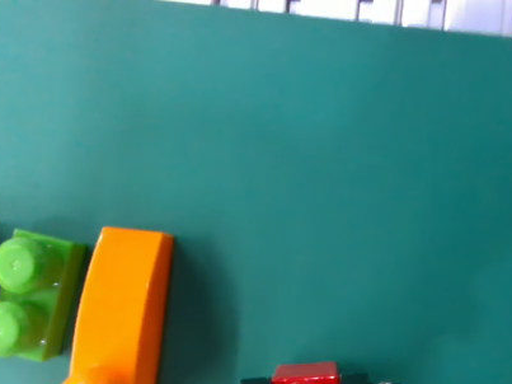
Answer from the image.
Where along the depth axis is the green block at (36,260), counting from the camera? around 274 millimetres
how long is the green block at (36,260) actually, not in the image around 60 millimetres
